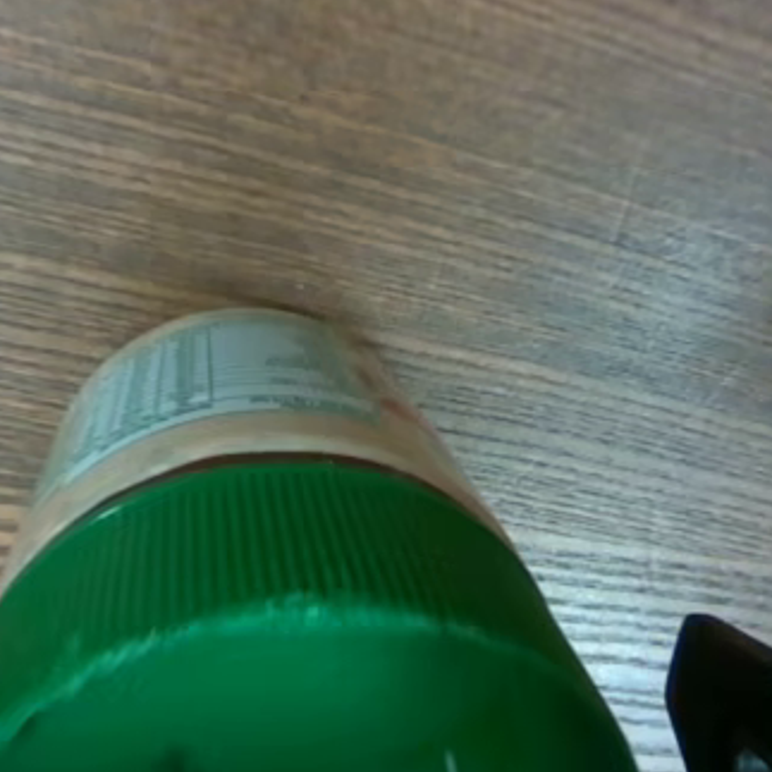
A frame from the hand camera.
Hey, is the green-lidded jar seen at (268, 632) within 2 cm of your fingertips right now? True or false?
False.

